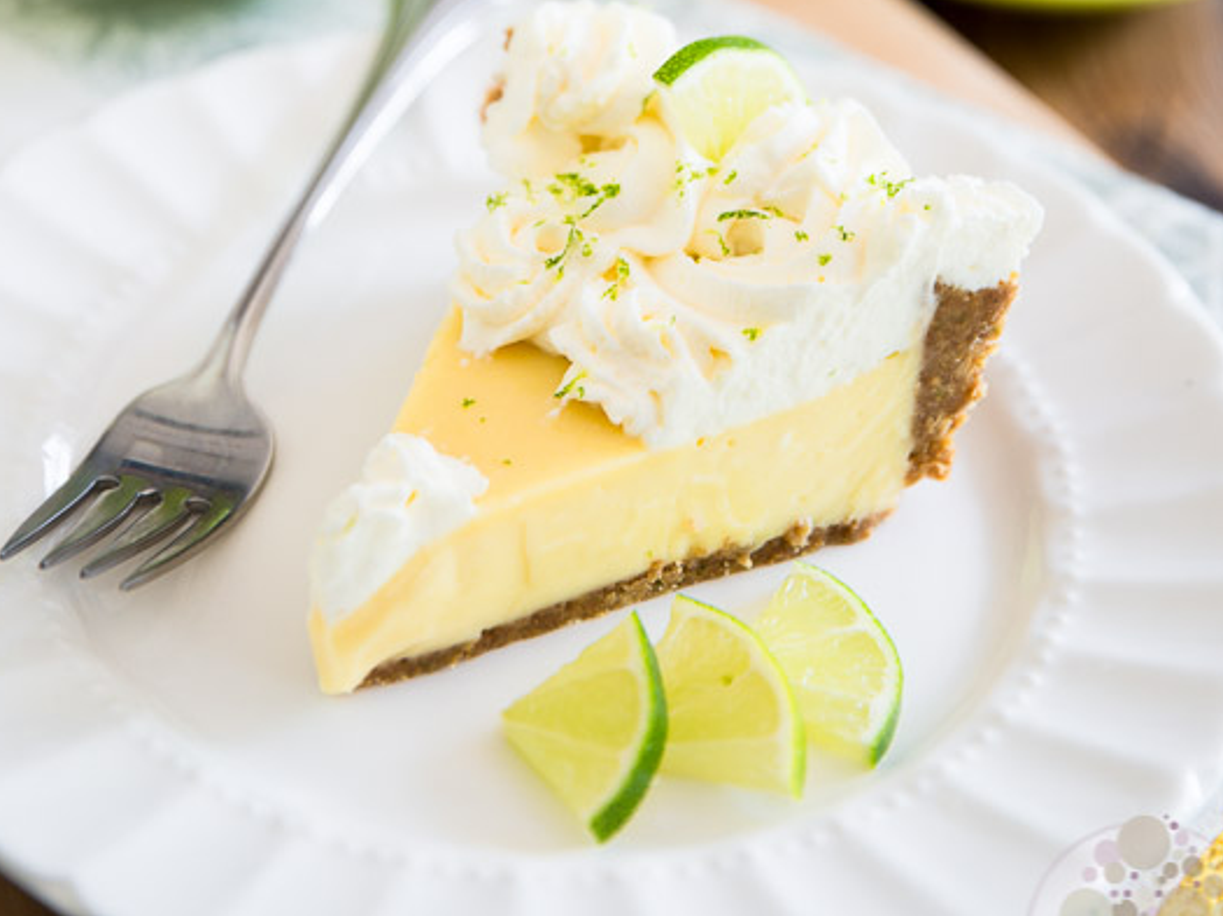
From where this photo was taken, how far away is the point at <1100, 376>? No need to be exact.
I'd say 55 cm.

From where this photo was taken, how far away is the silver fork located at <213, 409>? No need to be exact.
I'd say 54 cm.

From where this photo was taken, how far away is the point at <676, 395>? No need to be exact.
I'd say 52 cm.

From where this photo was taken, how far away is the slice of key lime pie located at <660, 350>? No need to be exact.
I'd say 52 cm.

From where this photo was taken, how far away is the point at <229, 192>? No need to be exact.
I'd say 58 cm.

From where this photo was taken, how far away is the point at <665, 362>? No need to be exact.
I'd say 52 cm.

